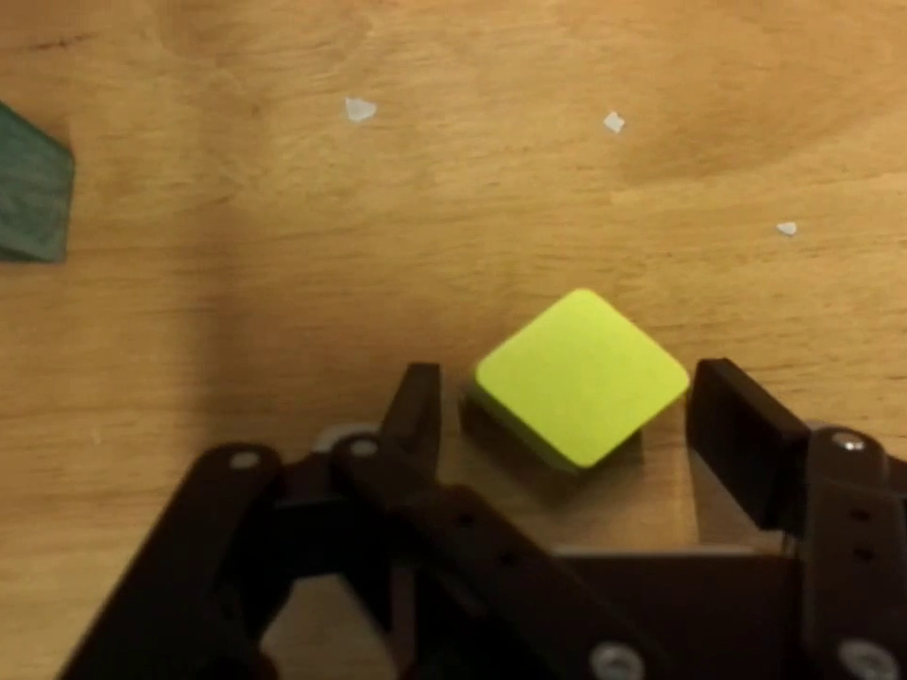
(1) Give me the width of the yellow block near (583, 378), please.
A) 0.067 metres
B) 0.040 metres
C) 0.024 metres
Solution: B) 0.040 metres
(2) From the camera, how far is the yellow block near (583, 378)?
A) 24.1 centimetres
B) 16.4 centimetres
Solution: B) 16.4 centimetres
